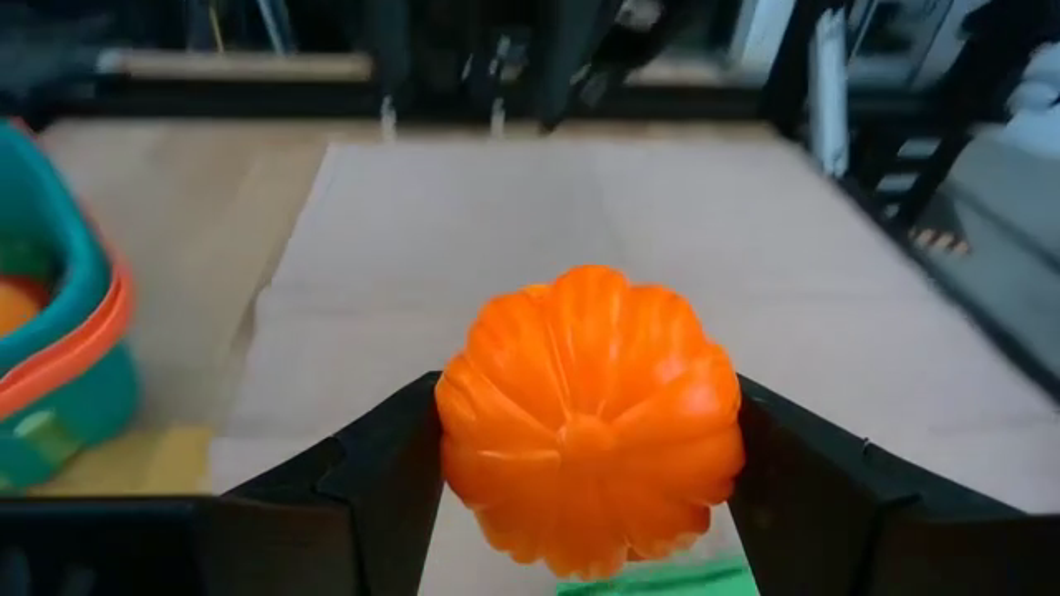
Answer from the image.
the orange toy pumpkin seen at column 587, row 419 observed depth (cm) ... 7.5
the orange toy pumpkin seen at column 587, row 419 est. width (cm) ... 4.8
